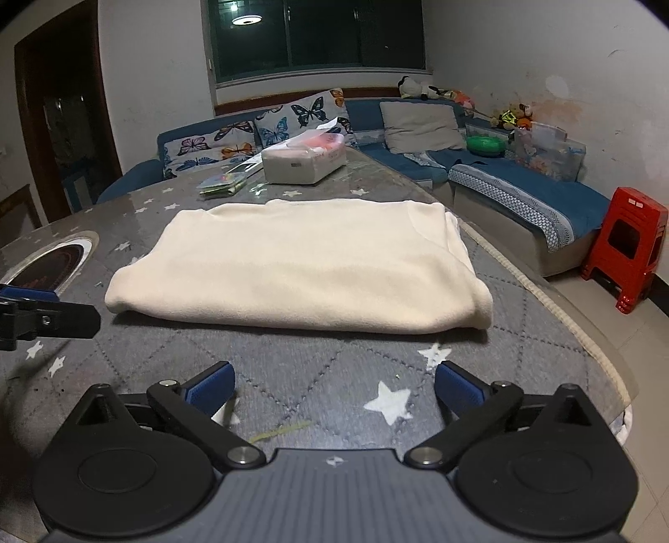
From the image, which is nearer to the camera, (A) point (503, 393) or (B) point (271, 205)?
(A) point (503, 393)

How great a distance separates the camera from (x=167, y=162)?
65.21 inches

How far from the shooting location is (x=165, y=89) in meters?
1.582

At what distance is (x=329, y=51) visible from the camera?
7.480 ft

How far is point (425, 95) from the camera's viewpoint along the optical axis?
201.0cm

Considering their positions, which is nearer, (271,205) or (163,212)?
(271,205)

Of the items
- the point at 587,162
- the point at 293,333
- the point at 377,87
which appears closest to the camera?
the point at 293,333

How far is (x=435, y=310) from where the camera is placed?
0.175 m

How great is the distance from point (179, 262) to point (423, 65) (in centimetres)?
341.4

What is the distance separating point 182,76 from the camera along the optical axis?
157.7cm

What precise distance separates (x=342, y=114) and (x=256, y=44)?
4.252 ft

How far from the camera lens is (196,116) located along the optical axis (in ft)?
5.844

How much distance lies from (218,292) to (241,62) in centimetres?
289.5

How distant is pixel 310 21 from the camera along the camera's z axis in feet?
6.756

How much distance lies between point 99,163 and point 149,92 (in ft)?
6.202

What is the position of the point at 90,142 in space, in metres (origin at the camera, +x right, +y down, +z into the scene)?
(-2.950, -1.766, 2.563)

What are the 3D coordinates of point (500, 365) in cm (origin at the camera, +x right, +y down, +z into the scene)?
(9.5, 4.4, 15.6)

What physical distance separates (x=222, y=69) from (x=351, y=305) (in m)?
2.930

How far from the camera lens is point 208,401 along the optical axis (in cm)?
10.7

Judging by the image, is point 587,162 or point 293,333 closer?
point 293,333

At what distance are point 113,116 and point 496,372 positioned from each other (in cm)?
252.1

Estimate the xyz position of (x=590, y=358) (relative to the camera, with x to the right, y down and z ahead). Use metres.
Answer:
(0.165, 0.045, 0.146)

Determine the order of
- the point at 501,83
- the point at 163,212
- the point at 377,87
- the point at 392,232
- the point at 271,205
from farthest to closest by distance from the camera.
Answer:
the point at 377,87 → the point at 501,83 → the point at 163,212 → the point at 271,205 → the point at 392,232
